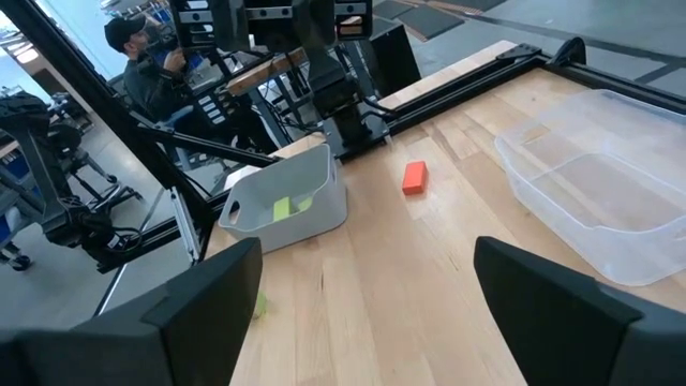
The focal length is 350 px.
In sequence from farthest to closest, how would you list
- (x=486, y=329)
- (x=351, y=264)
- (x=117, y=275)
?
(x=117, y=275), (x=351, y=264), (x=486, y=329)

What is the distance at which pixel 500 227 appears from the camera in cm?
40.9

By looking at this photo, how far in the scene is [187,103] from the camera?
1957 millimetres

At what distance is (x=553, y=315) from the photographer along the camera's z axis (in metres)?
0.074

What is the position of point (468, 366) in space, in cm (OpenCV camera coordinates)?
(11.4, 15.8, 30.9)

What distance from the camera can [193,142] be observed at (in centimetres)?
64.2

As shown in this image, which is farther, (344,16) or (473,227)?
(473,227)

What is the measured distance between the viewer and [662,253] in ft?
0.904

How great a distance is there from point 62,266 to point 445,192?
3829mm

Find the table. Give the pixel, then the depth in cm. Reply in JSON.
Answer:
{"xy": [370, 290], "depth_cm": 42.2}

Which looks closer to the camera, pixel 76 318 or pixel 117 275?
pixel 76 318

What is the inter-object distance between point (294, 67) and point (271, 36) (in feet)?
4.976

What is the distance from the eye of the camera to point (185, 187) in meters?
0.688

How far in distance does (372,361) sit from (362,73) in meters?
2.337

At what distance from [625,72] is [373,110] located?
1.970m

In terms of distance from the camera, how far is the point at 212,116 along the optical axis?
1974 mm

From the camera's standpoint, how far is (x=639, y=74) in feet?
6.027

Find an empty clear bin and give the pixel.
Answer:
[600,204]

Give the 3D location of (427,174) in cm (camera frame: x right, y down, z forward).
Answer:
(13.5, -2.4, 54.6)
